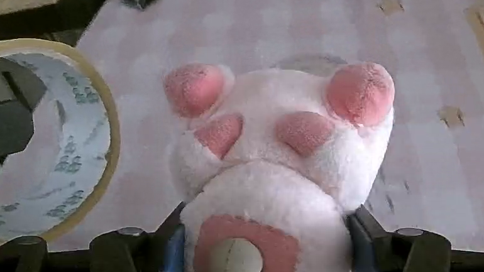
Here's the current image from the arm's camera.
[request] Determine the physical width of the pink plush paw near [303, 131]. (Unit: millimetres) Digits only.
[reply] 14
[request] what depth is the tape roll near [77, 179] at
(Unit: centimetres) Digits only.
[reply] 18.6
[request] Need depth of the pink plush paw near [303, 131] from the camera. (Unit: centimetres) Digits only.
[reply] 12.5
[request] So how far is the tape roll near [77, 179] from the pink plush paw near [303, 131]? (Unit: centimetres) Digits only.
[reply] 11.2
